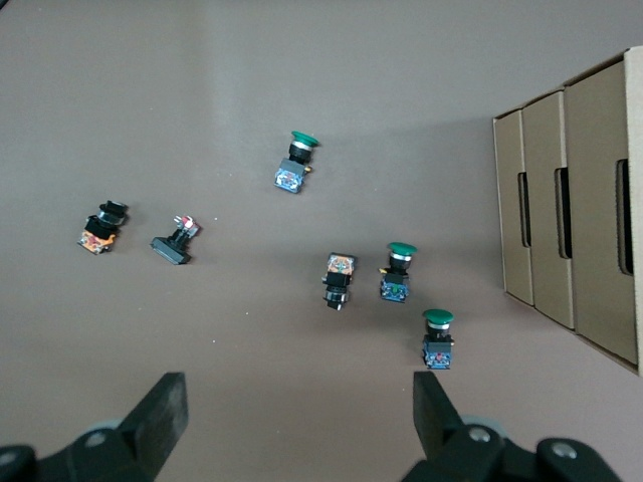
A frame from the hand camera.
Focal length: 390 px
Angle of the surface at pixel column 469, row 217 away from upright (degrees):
90
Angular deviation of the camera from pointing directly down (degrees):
7
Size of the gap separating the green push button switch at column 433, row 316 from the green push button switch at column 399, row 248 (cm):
8.7
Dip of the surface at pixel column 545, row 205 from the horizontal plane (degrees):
90
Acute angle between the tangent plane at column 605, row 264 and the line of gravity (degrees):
2
